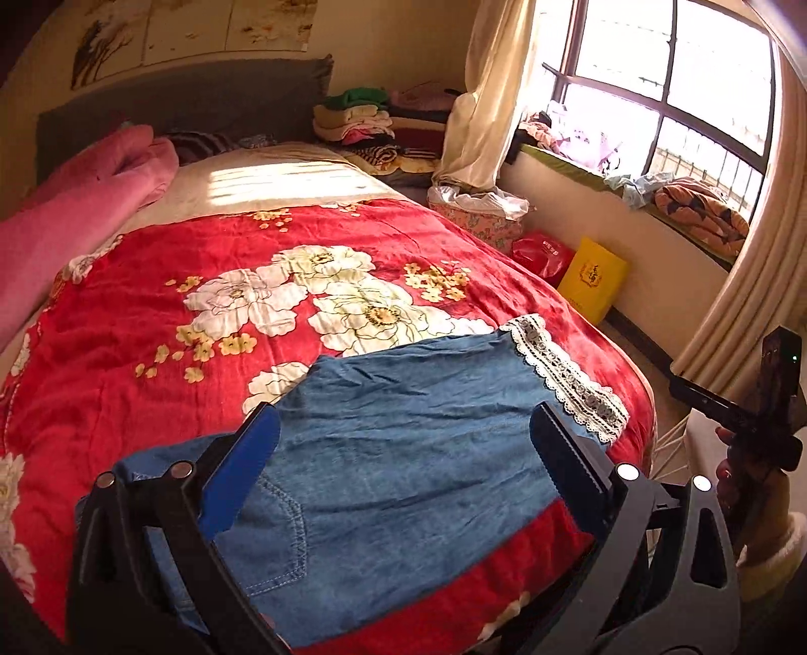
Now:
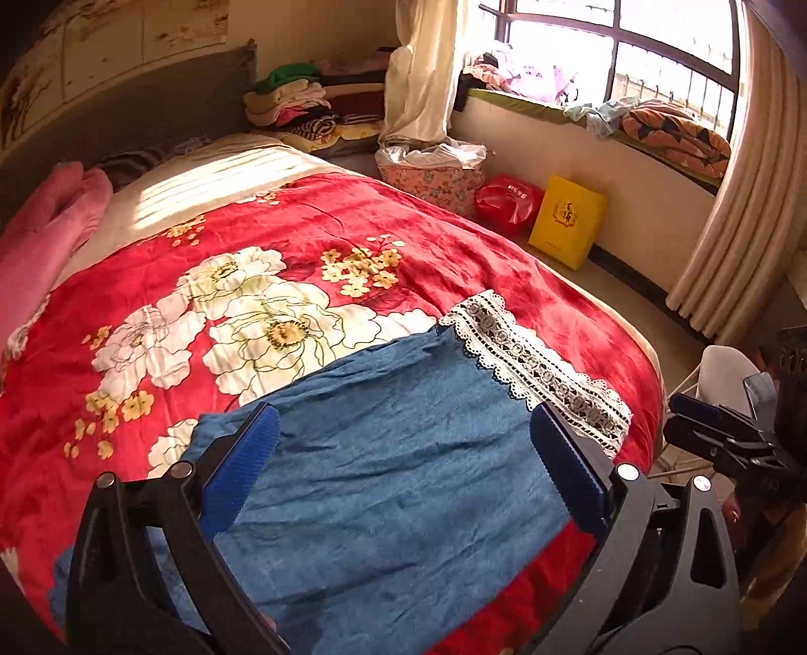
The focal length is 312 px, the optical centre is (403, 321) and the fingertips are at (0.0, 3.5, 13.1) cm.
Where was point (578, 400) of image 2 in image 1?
[591, 397]
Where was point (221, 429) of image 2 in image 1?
[341, 367]
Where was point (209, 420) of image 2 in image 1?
[328, 360]
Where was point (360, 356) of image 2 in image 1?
[443, 340]
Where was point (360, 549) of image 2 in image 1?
[443, 468]
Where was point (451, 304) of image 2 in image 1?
[506, 319]
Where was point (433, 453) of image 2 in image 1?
[494, 410]
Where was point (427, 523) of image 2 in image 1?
[491, 454]
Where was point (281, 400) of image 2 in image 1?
[389, 355]
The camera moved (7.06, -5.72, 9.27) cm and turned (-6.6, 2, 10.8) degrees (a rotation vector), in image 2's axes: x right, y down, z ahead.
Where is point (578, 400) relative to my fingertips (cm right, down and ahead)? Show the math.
In image 1: (591, 397)
Lens distortion: noticeable, but triangulation still works here
Corrected for the turn = (591, 397) rotated by (6.6, -2, -10.8) degrees = (581, 325)
Disparity in y = 325 − 400 = -75 px
Pixels from centre = 325 − 321 = 4 px
Depth = (focal length × move down − pixels from centre × move ahead) ÷ disparity = (312 × (-5.72) − 4 × 9.27) ÷ (-75) = (-1784.64 − 37.08) ÷ (-75) = -1821.72 ÷ (-75) = 24.3 cm
Right of the camera ≈ 15.9 cm
Down from the camera ≈ 7.2 cm
Offset = (right, down, depth) − fingertips = (15.9, 7.2, 24.3) − (0.0, 3.5, 13.1) = (15.9, 3.7, 11.2) cm
Would closing now pinch that exact spot? no
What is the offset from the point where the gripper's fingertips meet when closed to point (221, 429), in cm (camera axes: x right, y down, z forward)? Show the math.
In image 1: (341, 367)
Lens distortion: too large to triangulate
Depth ≈ 18.6 cm
Right of the camera ≈ -13.0 cm
Down from the camera ≈ 7.8 cm
Offset = (right, down, depth) − fingertips = (-13.0, 7.8, 18.6) − (0.0, 3.5, 13.1) = (-13.0, 4.3, 5.5) cm
Would closing now pinch that exact spot? no
